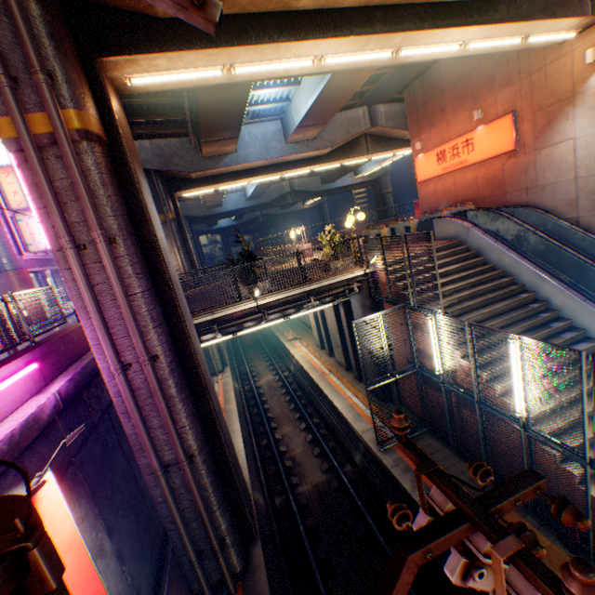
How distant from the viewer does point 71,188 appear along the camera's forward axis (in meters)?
5.60

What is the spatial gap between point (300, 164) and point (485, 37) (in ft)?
44.5

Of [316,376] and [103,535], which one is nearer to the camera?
[103,535]

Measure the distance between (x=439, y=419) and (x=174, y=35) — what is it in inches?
523

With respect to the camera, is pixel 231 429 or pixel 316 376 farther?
pixel 316 376

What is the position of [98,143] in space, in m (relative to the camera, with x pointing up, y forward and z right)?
(2.99, 5.79, -3.88)

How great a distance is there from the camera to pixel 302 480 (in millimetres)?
11773

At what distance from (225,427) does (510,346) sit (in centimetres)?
764

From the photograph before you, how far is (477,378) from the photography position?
312 inches

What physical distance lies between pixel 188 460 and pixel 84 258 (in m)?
4.77

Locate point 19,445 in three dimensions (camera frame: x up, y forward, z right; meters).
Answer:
(-2.25, 4.52, -4.23)

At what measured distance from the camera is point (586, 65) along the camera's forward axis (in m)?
10.6

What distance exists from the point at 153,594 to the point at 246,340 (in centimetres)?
2348

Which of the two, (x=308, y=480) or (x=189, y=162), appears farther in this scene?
(x=189, y=162)

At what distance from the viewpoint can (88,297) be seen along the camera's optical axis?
560 cm

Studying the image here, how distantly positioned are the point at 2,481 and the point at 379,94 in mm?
25994

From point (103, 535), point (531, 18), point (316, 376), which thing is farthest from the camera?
point (316, 376)

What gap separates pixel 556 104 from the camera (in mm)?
11711

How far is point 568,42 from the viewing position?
35.6 ft

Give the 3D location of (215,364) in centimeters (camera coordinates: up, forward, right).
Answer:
(-464, 2048, -567)

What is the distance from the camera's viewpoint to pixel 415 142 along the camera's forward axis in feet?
63.0

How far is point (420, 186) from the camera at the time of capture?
19.8m

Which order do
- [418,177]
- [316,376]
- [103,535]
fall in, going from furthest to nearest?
[418,177] > [316,376] > [103,535]
